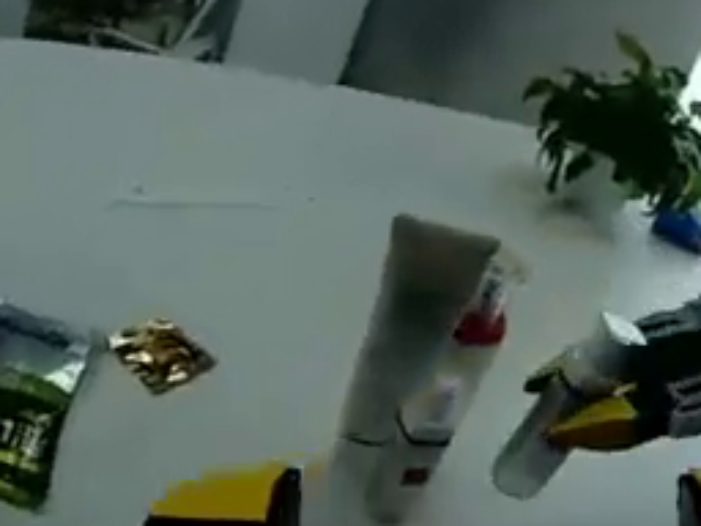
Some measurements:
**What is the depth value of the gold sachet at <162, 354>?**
~16.6 inches

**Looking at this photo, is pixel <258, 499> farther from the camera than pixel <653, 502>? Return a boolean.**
False

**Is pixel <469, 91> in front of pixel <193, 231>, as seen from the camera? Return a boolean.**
False

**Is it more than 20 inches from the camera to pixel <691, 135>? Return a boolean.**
True

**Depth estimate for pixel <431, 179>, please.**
~37.8 inches

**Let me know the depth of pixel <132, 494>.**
~12.3 inches

